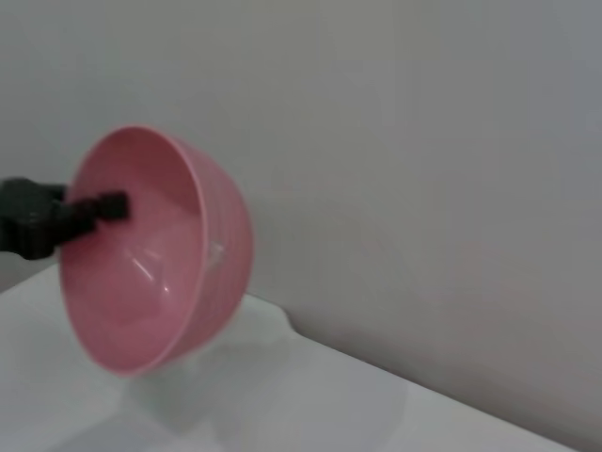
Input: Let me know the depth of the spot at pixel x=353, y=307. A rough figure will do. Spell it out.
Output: Fifty-one centimetres
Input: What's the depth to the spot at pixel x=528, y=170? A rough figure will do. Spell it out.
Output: Thirty-three centimetres
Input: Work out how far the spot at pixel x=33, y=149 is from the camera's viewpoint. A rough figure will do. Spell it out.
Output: Seventy-eight centimetres
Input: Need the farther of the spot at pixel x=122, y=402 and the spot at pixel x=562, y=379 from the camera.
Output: The spot at pixel x=122, y=402
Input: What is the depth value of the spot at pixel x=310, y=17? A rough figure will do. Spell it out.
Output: Thirty-eight centimetres
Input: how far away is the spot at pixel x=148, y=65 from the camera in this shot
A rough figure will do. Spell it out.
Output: Fifty-three centimetres
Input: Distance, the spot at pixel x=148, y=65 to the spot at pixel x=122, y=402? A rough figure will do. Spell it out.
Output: Thirty-one centimetres
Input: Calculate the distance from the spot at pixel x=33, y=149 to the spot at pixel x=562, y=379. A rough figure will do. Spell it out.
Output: Seventy centimetres
